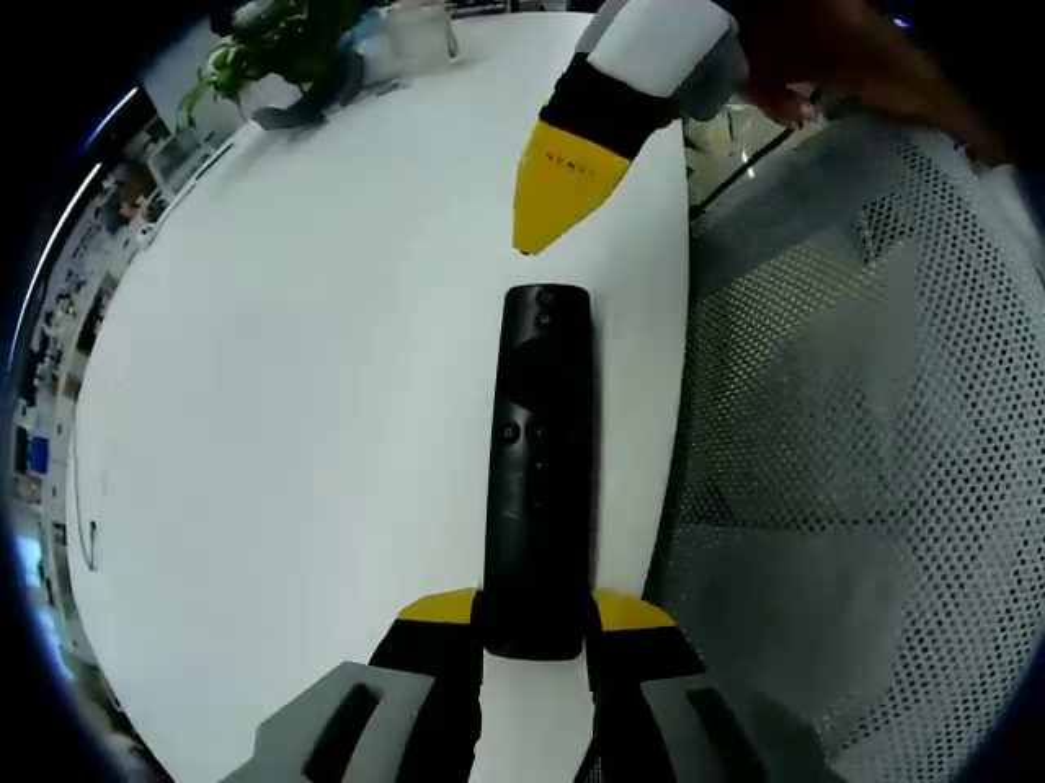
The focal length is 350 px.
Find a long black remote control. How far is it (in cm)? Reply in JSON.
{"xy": [534, 599], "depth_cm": 10.3}
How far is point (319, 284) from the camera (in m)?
0.174
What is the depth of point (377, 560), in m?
0.130
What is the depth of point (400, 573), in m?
0.129
